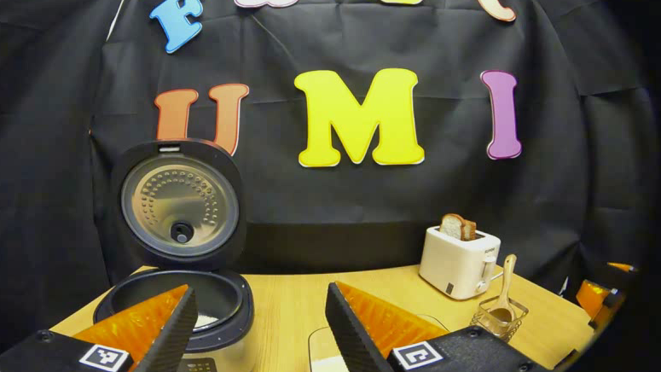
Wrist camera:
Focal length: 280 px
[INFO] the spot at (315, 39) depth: 67.2 centimetres
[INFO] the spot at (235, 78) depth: 70.8 centimetres
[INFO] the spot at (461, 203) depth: 68.8 centimetres
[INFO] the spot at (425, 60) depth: 65.3 centimetres
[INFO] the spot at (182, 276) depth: 36.9 centimetres
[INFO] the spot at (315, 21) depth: 66.6 centimetres
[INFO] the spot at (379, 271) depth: 75.2 centimetres
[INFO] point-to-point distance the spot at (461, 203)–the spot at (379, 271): 31.6 centimetres
